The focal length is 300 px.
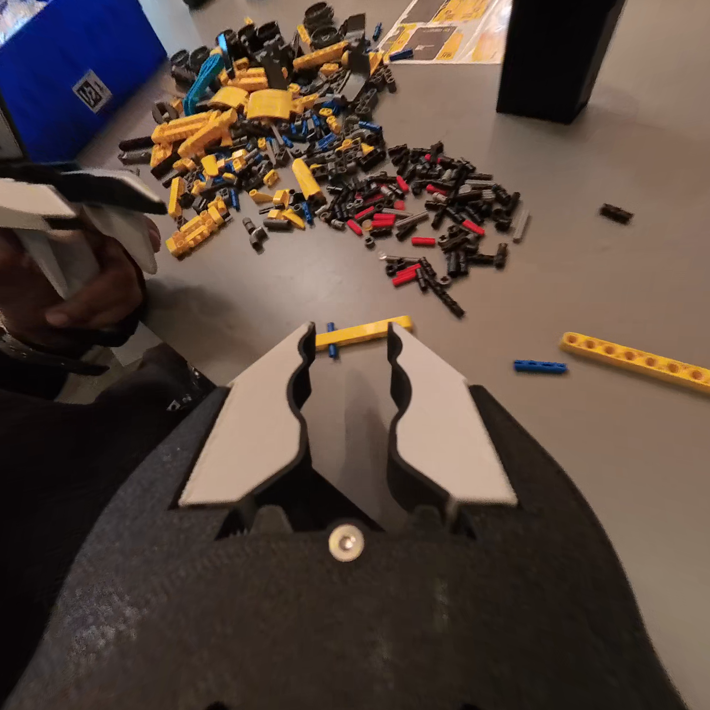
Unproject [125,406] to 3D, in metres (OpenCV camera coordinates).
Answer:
(-0.212, 0.048, 0.276)

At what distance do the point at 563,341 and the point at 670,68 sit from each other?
226 mm

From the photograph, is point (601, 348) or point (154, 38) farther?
point (154, 38)

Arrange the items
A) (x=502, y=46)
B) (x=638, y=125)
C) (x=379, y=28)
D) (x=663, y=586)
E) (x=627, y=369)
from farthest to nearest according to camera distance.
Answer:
1. (x=379, y=28)
2. (x=502, y=46)
3. (x=638, y=125)
4. (x=627, y=369)
5. (x=663, y=586)

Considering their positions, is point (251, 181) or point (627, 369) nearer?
point (627, 369)

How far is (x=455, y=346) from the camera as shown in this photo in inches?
6.86

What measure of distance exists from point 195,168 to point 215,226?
9.5 cm

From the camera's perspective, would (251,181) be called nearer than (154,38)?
Yes

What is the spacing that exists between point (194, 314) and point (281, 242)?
92 millimetres

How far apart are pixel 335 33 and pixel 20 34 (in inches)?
13.89

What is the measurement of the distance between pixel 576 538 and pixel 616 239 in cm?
18.8

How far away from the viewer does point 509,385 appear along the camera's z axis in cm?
15.9

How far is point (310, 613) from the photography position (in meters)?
0.044

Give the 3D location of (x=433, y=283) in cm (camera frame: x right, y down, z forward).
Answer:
(4.9, -4.5, 18.8)

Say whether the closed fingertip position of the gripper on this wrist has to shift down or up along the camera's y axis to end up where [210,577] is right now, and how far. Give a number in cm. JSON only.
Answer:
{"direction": "down", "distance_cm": 5.0}

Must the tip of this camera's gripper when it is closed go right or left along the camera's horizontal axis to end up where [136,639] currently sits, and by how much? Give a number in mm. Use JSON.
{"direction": "left", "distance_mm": 31}

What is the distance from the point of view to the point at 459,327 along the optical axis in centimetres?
17.8

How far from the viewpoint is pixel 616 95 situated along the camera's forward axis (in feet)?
0.683

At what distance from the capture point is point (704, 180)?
0.558 ft

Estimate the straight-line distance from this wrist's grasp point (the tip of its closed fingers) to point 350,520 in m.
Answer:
0.106

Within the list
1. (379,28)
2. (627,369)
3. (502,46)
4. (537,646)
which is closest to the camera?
(537,646)

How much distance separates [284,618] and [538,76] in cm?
30.3

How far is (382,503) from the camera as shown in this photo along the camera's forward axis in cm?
15.4

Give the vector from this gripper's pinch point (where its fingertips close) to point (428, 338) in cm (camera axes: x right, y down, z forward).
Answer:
(4.5, 0.4, 2.8)

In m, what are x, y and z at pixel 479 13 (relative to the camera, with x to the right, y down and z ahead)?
(0.120, -0.329, 0.287)

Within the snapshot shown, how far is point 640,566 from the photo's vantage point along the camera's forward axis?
120mm

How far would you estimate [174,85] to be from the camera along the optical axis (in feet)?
1.248
